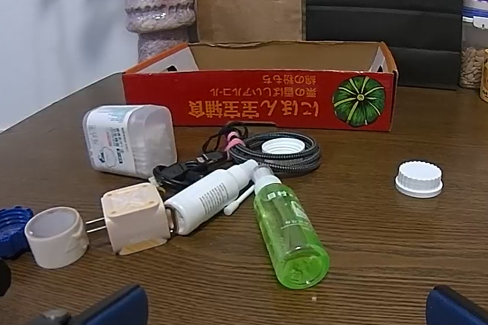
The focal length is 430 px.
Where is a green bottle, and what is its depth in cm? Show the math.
Location: (289, 236)
Opposite edges: (262, 238), (307, 216)
Size in pixels = sqrt((307 - 262)**2 + (238 - 216)**2) = 50 px
Physical size ~ 3.1 cm
Distance from the camera = focal length * physical size / size in pixels = 430 * 3.1 / 50 = 26.7 cm
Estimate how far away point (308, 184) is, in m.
0.372
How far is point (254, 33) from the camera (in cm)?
72.7
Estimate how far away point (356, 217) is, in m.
0.324
